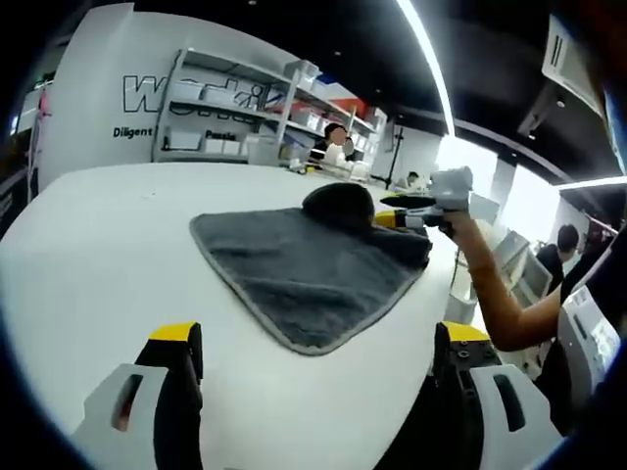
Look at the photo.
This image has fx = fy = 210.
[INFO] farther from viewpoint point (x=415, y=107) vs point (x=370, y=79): point (x=415, y=107)
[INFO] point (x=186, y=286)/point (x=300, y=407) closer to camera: point (x=300, y=407)
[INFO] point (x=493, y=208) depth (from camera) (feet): 9.5
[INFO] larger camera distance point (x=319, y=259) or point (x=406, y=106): point (x=406, y=106)
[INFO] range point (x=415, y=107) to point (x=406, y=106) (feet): 0.9
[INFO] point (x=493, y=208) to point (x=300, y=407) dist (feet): 14.6
